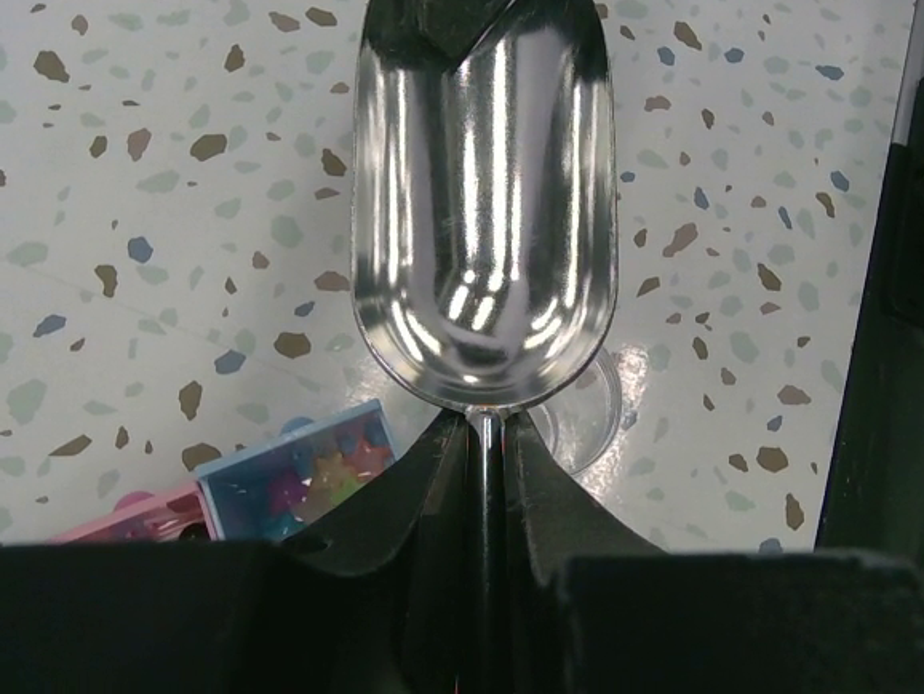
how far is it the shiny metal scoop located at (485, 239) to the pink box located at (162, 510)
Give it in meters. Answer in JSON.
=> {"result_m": 0.195}
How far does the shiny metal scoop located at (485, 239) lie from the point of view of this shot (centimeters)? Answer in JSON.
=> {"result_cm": 14.3}
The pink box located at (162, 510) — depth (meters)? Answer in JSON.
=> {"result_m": 0.246}
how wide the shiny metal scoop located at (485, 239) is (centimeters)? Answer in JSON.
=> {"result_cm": 6.1}
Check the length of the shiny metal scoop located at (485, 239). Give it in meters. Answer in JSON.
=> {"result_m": 0.089}
